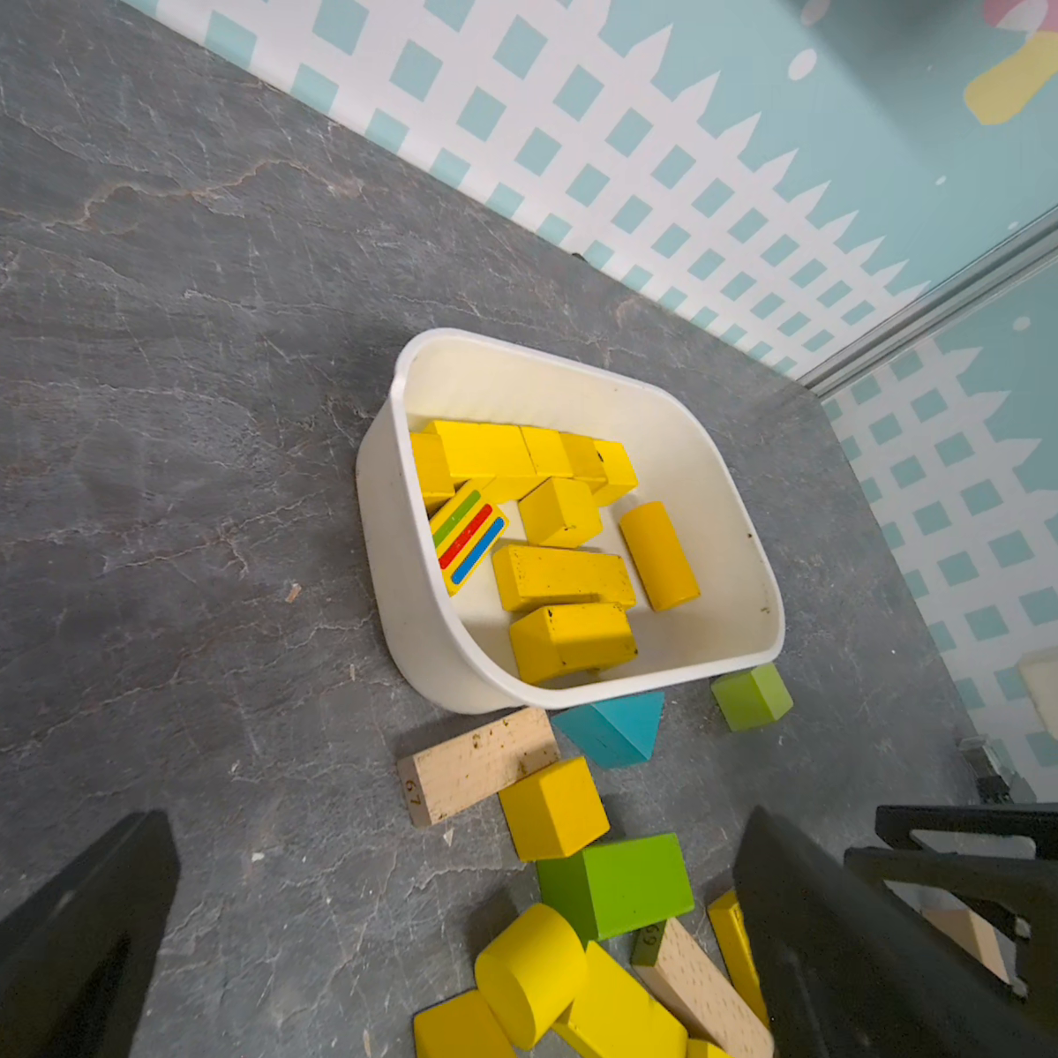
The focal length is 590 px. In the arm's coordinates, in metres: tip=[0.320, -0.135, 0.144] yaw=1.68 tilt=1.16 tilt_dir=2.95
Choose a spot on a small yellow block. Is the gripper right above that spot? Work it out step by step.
Small yellow block: at (557, 814)
Going straight down, the gripper lands at: (217, 895)
Gap right in the picture ≈ 0.119 m
Gap up in the picture ≈ 0.028 m
Picture right, in the arm's axes = (cos(yaw), sin(yaw)) = (cos(1.68), sin(1.68)) = (-0.109, 0.994)
Picture up, in the arm's axes = (-sin(yaw), cos(yaw)) = (-0.994, -0.109)
Move = gap right * picture right + gap up * picture up = 0.119 * (-0.109, 0.994) + 0.028 * (-0.994, -0.109) = (-0.041, 0.115) m
New position = tip + move = (0.320, -0.135) + (-0.041, 0.115) = (0.279, -0.020) m
Length of the move = sqrt((-0.041)^2 + 0.115^2) = 0.122 m
Lined up (within 0.02 m)? 0.122 >= 0.02, so no
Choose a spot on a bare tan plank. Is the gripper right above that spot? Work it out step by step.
Bare tan plank: at (480, 762)
Going straight down, the gripper lands at: (217, 895)
Gap right in the picture ≈ 0.093 m
Gap up in the picture ≈ 0.046 m
Picture right, in the arm's axes = (cos(yaw), sin(yaw)) = (cos(1.68), sin(1.68)) = (-0.109, 0.994)
Picture up, in the arm's axes = (-sin(yaw), cos(yaw)) = (-0.994, -0.109)
Move = gap right * picture right + gap up * picture up = 0.093 * (-0.109, 0.994) + 0.046 * (-0.994, -0.109) = (-0.056, 0.087) m
New position = tip + move = (0.320, -0.135) + (-0.056, 0.087) = (0.264, -0.048) m
Length of the move = sqrt((-0.056)^2 + 0.087^2) = 0.103 m
Lined up (within 0.02 m)? 0.103 >= 0.02, so no
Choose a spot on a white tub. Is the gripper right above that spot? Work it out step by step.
White tub: at (468, 377)
Going straight down, the gripper lands at: (217, 895)
Gap right in the picture ≈ 0.066 m
Gap up in the picture ≈ 0.210 m
Picture right, in the arm's axes = (cos(yaw), sin(yaw)) = (cos(1.68), sin(1.68)) = (-0.109, 0.994)
Picture up, in the arm's axes = (-sin(yaw), cos(yaw)) = (-0.994, -0.109)
Move = gap right * picture right + gap up * picture up = 0.066 * (-0.109, 0.994) + 0.210 * (-0.994, -0.109) = (-0.216, 0.043) m
New position = tip + move = (0.320, -0.135) + (-0.216, 0.043) = (0.104, -0.092) m
Length of the move = sqrt((-0.216)^2 + 0.043^2) = 0.220 m
Lined up (within 0.02 m)? 0.220 >= 0.02, so no
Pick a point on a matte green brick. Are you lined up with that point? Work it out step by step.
Matte green brick: at (615, 888)
Going straight down, the gripper lands at: (217, 895)
Gap right in the picture ≈ 0.145 m
Gap up in the picture ≈ 0.005 m
Picture right, in the arm's axes = (cos(yaw), sin(yaw)) = (cos(1.68), sin(1.68)) = (-0.109, 0.994)
Picture up, in the arm's axes = (-sin(yaw), cos(yaw)) = (-0.994, -0.109)
Move = gap right * picture right + gap up * picture up = 0.145 * (-0.109, 0.994) + 0.005 * (-0.994, -0.109) = (-0.021, 0.144) m
New position = tip + move = (0.320, -0.135) + (-0.021, 0.144) = (0.299, 0.009) m
Length of the move = sqrt((-0.021)^2 + 0.144^2) = 0.146 m
Lined up (within 0.02 m)? 0.146 >= 0.02, so no
